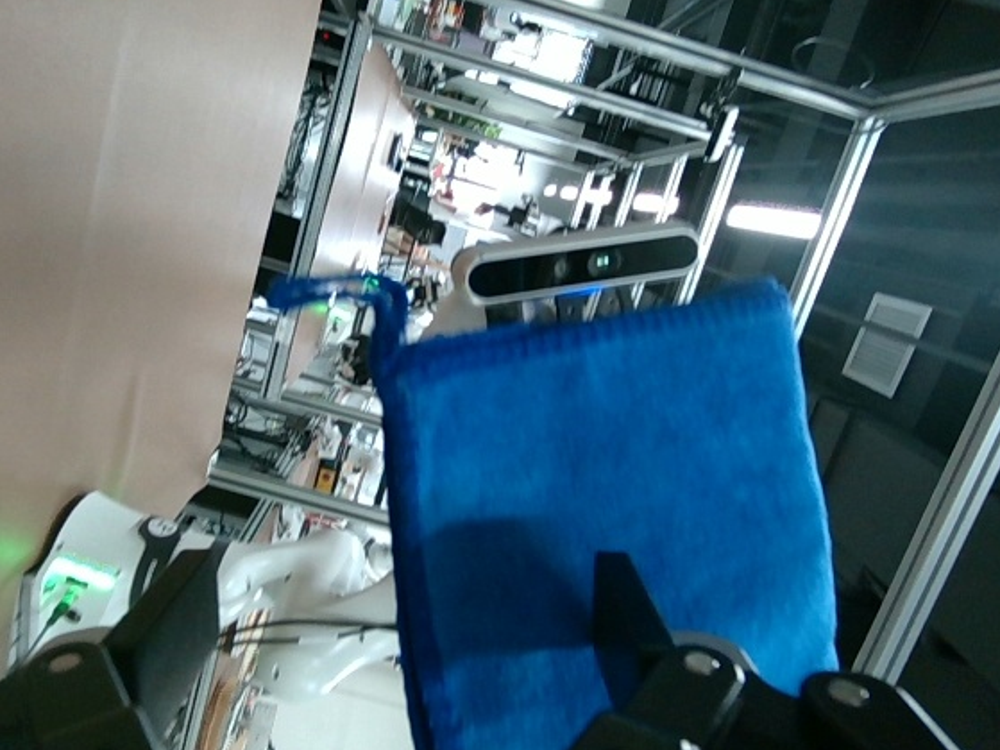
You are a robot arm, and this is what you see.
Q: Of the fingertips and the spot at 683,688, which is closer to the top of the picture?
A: the fingertips
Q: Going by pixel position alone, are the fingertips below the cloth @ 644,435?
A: yes
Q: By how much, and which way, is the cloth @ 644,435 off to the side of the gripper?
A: 5.5 centimeters right
